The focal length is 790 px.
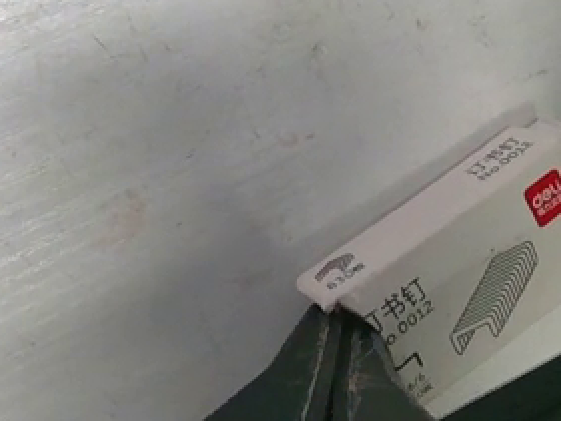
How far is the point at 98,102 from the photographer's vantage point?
5.27 inches

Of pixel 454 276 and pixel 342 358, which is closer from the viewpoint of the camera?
pixel 342 358

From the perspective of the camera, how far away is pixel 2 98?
130 mm

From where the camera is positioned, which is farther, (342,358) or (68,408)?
(68,408)

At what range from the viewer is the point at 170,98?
13.6cm

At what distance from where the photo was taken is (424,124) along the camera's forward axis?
148mm

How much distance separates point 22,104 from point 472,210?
76 millimetres

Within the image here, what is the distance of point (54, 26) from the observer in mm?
130

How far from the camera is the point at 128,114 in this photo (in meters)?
0.135

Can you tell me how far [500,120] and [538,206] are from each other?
2.2 cm

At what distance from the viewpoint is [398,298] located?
134 millimetres

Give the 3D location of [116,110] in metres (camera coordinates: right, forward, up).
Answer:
(-0.027, 0.135, 0.016)

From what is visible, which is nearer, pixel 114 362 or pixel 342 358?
pixel 342 358

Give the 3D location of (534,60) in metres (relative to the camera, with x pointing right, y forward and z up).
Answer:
(0.050, 0.151, 0.030)

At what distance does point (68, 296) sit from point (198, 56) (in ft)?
0.153

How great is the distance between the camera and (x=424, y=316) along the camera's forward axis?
0.135 metres

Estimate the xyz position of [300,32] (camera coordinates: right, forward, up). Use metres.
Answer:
(0.004, 0.139, 0.031)

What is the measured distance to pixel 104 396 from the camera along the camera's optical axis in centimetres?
14.3

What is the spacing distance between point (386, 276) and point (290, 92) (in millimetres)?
37
